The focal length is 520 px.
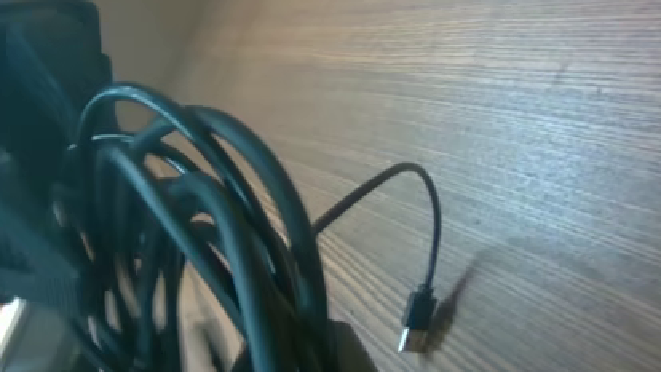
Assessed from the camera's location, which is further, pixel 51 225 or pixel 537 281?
pixel 537 281

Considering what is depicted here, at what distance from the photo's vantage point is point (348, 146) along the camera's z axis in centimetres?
37.6

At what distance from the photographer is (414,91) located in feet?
1.110

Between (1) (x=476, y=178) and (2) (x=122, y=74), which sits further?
(2) (x=122, y=74)

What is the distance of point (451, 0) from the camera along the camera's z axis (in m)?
0.342

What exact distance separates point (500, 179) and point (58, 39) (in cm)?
20.7

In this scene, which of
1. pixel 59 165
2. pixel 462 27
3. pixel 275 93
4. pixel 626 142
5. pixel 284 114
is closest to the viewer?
pixel 59 165

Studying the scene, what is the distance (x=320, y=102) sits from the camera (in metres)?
0.429

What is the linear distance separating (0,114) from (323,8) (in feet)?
1.262

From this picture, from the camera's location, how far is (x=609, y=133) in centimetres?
22.7

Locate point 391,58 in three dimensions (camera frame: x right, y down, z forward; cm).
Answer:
(4.4, -9.2, 37.2)

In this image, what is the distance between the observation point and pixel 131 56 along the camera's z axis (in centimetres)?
81.9

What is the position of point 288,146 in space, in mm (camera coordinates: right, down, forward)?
(-37, -35, 445)

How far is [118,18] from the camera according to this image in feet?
2.619

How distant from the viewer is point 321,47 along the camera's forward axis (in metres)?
0.462

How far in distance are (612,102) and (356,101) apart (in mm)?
190

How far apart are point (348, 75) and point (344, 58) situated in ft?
0.074

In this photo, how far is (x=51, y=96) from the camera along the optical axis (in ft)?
0.441

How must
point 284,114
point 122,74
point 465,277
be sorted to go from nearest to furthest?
point 465,277, point 284,114, point 122,74

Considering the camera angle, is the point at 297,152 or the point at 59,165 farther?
the point at 297,152

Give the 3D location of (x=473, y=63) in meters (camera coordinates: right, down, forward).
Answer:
(0.084, -0.073, 0.306)

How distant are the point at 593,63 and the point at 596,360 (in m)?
0.132

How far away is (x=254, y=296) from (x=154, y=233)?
0.044m
